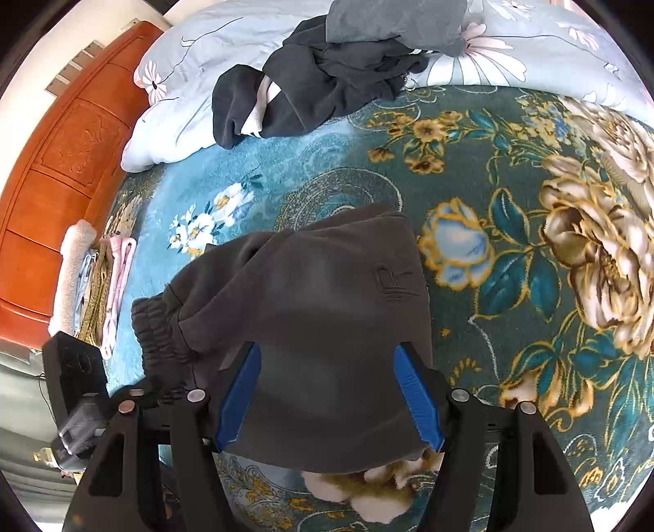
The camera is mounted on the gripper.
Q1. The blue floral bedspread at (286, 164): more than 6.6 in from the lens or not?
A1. yes

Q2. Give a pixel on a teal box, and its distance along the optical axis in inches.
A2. The camera can't see the teal box from here.

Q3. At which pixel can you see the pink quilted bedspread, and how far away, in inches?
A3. This image doesn't seem to have a pink quilted bedspread in it.

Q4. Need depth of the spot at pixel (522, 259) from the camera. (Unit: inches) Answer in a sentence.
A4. The distance between the lens and the spot at pixel (522, 259) is 6.4 in.

